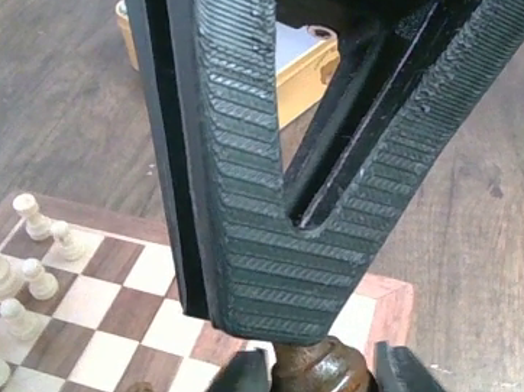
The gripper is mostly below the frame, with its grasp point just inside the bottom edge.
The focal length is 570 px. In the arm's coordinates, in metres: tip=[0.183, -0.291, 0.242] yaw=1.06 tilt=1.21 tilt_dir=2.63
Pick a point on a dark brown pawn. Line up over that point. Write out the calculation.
Dark brown pawn: pixel (324, 388)
Going straight down, the gripper lands at: (323, 383)
Gap right in the picture ≈ 0.000 m
Gap up in the picture ≈ -0.004 m
Picture right, in the arm's axes = (cos(yaw), sin(yaw)) = (cos(1.06), sin(1.06)) = (0.489, 0.872)
Picture up, in the arm's axes = (-sin(yaw), cos(yaw)) = (-0.872, 0.489)
Move = gap right · picture right + gap up · picture up = 0.000 · (0.489, 0.872) + (-0.004) · (-0.872, 0.489) = (0.003, -0.002) m
Goal = tip + move = (0.183, -0.291) + (0.003, -0.002) = (0.186, -0.293) m
Distance to move = √(0.003² + (-0.002)²) = 0.004 m
Lined up before the move (within 0.02 m)? 0.004 < 0.02, so yes
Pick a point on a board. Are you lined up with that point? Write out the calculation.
Board: pixel (116, 330)
Going straight down, the gripper lands at: (323, 383)
Gap right in the picture ≈ -0.120 m
Gap up in the picture ≈ 0.123 m
Picture right, in the arm's axes = (cos(yaw), sin(yaw)) = (cos(1.06), sin(1.06)) = (0.489, 0.872)
Picture up, in the arm's axes = (-sin(yaw), cos(yaw)) = (-0.872, 0.489)
Move = gap right · picture right + gap up · picture up = -0.120 · (0.489, 0.872) + 0.123 · (-0.872, 0.489) = (-0.166, -0.044) m
Goal = tip + move = (0.183, -0.291) + (-0.166, -0.044) = (0.017, -0.335) m
Distance to move = √((-0.166)² + (-0.044)²) = 0.172 m
Lined up (within 0.02 m)? 0.172 ≥ 0.02, so no
